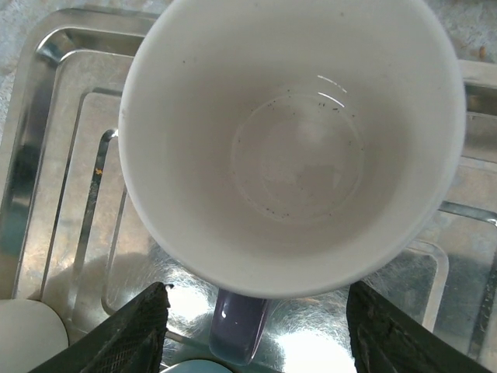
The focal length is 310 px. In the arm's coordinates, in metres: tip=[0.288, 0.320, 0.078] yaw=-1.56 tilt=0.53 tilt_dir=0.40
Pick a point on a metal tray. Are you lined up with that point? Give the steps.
Metal tray: pixel (78, 252)
Where the gripper would land: (285, 256)
Error right in the picture ≈ -0.128 m
Error up in the picture ≈ -0.002 m
Picture right, in the arm's axes = (cos(yaw), sin(yaw)) = (cos(-1.56), sin(-1.56)) = (0.011, -1.000)
Picture up, in the arm's axes = (-sin(yaw), cos(yaw)) = (1.000, 0.011)
Move = error right · picture right + error up · picture up = -0.128 · (0.011, -1.000) + (-0.002) · (1.000, 0.011) = (-0.003, 0.128) m
New position = tip + move = (0.288, 0.320) + (-0.003, 0.128) = (0.285, 0.448) m
Length of the move = √((-0.003)² + 0.128²) = 0.128 m
Lined up (within 0.02 m)? 0.128 ≥ 0.02, so no
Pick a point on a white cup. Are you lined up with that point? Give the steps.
White cup: pixel (292, 130)
Where the gripper would land: (285, 256)
Error right in the picture ≈ 0.005 m
Error up in the picture ≈ 0.066 m
Picture right, in the arm's axes = (cos(yaw), sin(yaw)) = (cos(-1.56), sin(-1.56)) = (0.011, -1.000)
Picture up, in the arm's axes = (-sin(yaw), cos(yaw)) = (1.000, 0.011)
Move = error right · picture right + error up · picture up = 0.005 · (0.011, -1.000) + 0.066 · (1.000, 0.011) = (0.066, -0.004) m
New position = tip + move = (0.288, 0.320) + (0.066, -0.004) = (0.354, 0.316) m
Length of the move = √(0.066² + (-0.004)²) = 0.066 m
Lined up (within 0.02 m)? 0.066 ≥ 0.02, so no
